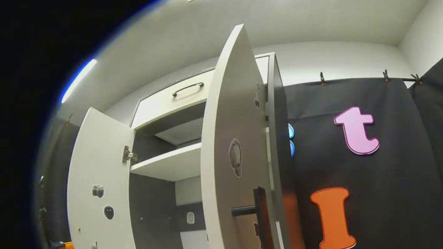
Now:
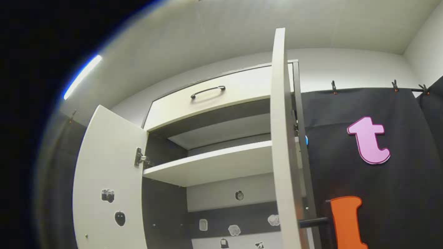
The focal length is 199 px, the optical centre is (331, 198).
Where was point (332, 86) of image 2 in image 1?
[320, 78]
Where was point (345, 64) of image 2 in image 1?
[338, 56]
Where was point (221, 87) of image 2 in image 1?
[199, 84]
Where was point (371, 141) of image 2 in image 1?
[359, 131]
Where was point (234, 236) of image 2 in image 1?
hidden
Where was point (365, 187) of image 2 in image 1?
[352, 178]
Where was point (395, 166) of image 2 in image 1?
[385, 156]
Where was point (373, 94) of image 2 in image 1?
[362, 85]
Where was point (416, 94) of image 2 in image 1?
[408, 83]
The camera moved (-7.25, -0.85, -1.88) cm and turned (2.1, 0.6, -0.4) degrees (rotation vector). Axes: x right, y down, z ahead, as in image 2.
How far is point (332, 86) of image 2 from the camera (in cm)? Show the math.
Match in image 1: (320, 78)
Lens distortion: too large to triangulate
Estimated depth ≈ 100.4 cm
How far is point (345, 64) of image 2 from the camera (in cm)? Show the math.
Match in image 1: (338, 56)
Lens distortion: too large to triangulate
Estimated depth ≈ 170.4 cm
